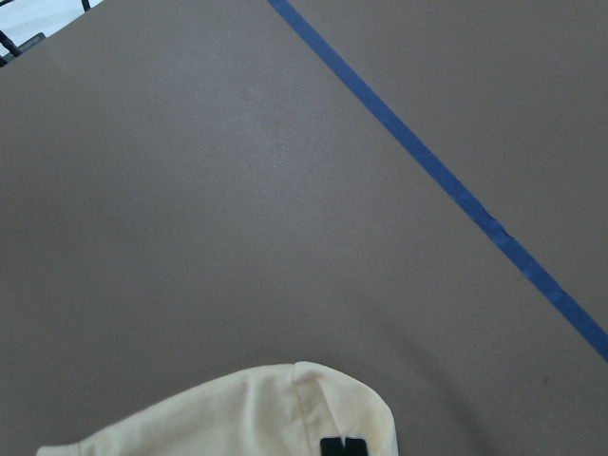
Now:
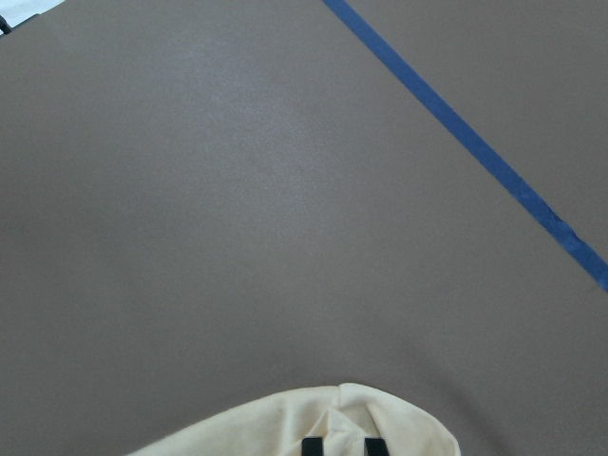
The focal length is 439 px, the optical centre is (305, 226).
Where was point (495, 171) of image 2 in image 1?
[437, 175]
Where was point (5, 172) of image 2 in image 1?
[11, 182]
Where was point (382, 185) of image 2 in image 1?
[337, 189]
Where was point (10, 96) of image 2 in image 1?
[15, 115]
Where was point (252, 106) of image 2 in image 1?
[225, 121]
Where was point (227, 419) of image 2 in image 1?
[200, 391]
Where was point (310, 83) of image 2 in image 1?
[276, 99]
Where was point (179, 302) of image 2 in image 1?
[160, 293]
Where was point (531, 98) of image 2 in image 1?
[471, 109]
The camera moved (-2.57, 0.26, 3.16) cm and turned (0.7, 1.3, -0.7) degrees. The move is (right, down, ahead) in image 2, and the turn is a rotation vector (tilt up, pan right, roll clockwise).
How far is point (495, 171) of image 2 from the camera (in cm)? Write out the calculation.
In image 1: (437, 175)
Lens distortion: small
With the camera's turn undone = (437, 175) rotated by (-0.7, -1.3, 0.7) degrees = (427, 182)
Shift in x = 427 - 495 = -68 px
Pixels from centre = 427 - 305 = 122 px
Depth = (focal length * move right - pixels from centre * move ahead) / shift = (439 * (-2.57) - 122 * 3.16) / (-68) = (-1128.23 - 385.52) / (-68) = -1513.75 / (-68) = 22.3 cm
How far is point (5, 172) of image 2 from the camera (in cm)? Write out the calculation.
In image 1: (11, 182)
Lens distortion: small
With the camera's turn undone = (11, 182) rotated by (-0.7, -1.3, 0.7) degrees = (-3, 183)
Shift in y = 183 - 172 = 11 px
Pixels from centre = 183 - 226 = -43 px
Depth = (focal length * move down - pixels from centre * move ahead) / shift = (439 * 0.26 - (-43) * 3.16) / 11 = (114.14 - (-135.88)) / 11 = 250.02 / 11 = 22.7 cm
